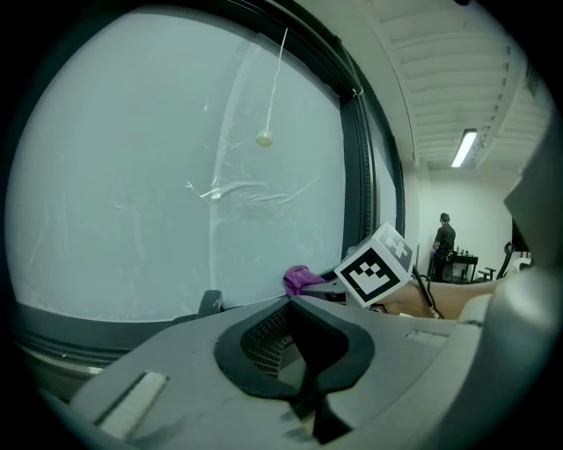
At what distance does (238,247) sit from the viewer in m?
0.202

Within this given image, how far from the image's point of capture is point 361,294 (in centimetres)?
13.4

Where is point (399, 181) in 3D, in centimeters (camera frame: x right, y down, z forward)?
(159.8, -59.8, 141.5)

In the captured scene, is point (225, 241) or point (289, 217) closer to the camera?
point (225, 241)

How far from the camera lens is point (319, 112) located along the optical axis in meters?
0.333

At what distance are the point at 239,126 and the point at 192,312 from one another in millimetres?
309

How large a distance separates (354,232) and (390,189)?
1208 mm

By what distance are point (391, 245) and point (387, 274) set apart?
3.3 centimetres

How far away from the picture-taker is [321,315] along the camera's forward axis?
7.1 centimetres

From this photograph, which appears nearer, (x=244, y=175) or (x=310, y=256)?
(x=244, y=175)

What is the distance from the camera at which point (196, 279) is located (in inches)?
6.38

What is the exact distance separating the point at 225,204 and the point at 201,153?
8.3cm

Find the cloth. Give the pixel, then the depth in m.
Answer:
(302, 280), 0.248 m

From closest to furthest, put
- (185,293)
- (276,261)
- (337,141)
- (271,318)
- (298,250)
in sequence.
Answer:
(271,318)
(185,293)
(276,261)
(298,250)
(337,141)

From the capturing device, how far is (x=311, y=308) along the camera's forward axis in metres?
0.082

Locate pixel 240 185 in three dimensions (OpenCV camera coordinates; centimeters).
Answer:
(-6.7, -6.4, 20.0)

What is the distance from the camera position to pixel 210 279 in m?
0.175

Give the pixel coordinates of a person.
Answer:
(445, 240)

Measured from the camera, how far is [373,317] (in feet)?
0.201
